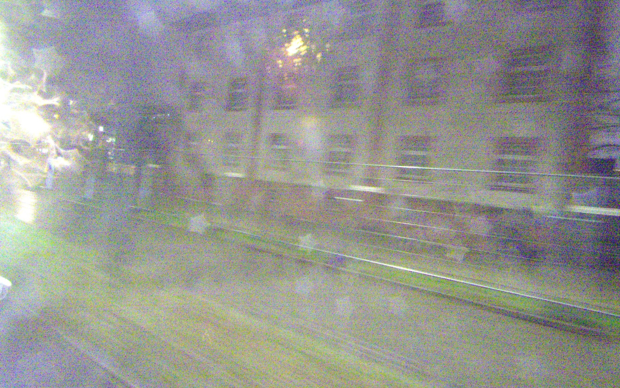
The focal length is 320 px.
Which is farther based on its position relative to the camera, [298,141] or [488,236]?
[298,141]

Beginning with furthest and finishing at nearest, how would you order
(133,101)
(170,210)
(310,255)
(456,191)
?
(456,191) → (170,210) → (310,255) → (133,101)

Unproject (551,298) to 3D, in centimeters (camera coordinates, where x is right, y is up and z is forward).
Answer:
(408, -156, 541)

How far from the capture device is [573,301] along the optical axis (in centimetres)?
537

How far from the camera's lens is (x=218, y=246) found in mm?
7182

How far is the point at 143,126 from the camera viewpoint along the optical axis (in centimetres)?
373

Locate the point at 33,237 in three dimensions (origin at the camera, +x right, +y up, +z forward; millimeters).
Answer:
(-4945, -587, 5674)

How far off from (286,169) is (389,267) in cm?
1220

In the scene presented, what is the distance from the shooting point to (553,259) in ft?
37.1

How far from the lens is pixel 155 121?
3856 millimetres

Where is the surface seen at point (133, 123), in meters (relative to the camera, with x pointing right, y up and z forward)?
(-2.05, 0.88, 3.67)

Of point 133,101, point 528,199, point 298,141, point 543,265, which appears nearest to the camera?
point 133,101

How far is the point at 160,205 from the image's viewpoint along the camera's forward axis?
13.2 metres

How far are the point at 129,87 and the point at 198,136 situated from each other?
19.2 meters

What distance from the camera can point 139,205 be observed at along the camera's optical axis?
11551mm

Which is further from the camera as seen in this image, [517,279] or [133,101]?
[517,279]

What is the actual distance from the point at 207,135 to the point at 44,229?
51.1 ft

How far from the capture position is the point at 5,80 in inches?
263

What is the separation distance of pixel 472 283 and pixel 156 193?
19.6 meters

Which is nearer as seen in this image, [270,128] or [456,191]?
[456,191]

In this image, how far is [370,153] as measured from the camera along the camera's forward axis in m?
15.1

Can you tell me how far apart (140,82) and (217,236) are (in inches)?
182

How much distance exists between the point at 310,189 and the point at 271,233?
7990mm
